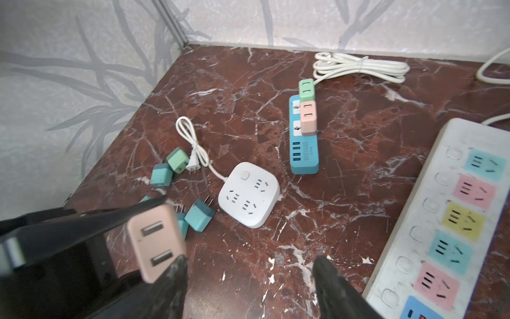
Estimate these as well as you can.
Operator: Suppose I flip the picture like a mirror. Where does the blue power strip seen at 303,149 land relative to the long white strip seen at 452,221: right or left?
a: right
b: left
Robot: a
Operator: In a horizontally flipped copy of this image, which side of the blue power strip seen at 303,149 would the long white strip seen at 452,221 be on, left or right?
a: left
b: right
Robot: a
